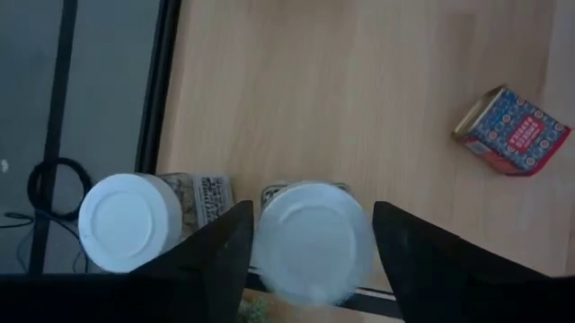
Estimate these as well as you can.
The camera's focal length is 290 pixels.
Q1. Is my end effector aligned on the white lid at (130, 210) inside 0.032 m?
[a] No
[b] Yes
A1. a

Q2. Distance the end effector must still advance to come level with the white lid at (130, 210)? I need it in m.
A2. 0.014 m

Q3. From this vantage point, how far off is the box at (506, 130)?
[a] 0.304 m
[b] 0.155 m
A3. a

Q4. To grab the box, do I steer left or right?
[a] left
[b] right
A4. b

